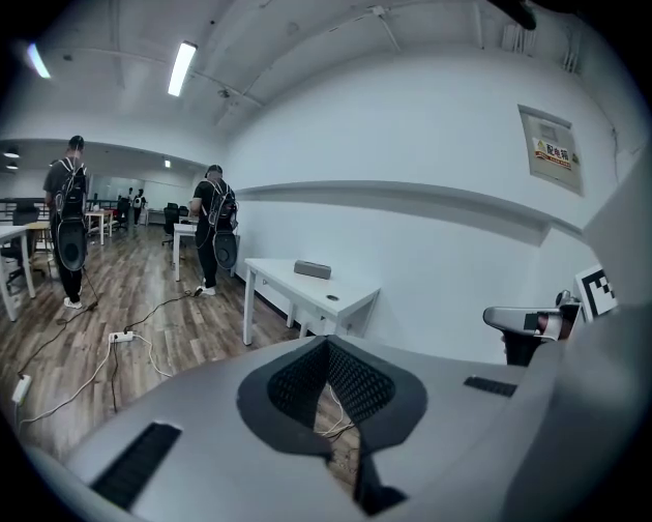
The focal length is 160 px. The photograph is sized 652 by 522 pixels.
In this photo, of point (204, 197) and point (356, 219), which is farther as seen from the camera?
point (204, 197)

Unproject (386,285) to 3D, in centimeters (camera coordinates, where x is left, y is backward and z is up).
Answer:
(-44.0, -108.7, -17.8)

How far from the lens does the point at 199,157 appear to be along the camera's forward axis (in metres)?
2.678

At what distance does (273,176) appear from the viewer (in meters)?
1.664

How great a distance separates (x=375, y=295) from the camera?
107.5 cm

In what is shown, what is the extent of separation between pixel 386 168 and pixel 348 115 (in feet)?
2.367

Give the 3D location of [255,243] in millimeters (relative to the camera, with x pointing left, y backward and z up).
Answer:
(1037, -2162, 250)

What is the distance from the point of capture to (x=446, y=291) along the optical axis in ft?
2.778

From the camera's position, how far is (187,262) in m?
2.646

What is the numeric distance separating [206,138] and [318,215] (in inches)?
151.96

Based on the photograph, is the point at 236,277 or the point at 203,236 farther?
the point at 236,277

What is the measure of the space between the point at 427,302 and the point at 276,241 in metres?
1.660

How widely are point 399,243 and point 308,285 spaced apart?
68.5cm

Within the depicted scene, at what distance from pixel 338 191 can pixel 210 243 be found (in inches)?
65.95

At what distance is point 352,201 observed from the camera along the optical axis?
124.9 cm

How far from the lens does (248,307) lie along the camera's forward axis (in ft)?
3.755

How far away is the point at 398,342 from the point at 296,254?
1246 millimetres

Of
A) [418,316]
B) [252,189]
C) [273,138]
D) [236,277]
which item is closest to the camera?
[418,316]

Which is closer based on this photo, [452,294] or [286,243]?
[452,294]

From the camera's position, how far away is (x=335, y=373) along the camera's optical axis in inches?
3.60

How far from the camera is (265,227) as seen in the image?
200.3 centimetres

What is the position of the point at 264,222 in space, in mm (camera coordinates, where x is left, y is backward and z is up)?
(842, -2022, 532)

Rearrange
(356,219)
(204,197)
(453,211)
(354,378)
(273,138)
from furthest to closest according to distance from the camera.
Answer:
(273,138), (204,197), (356,219), (453,211), (354,378)
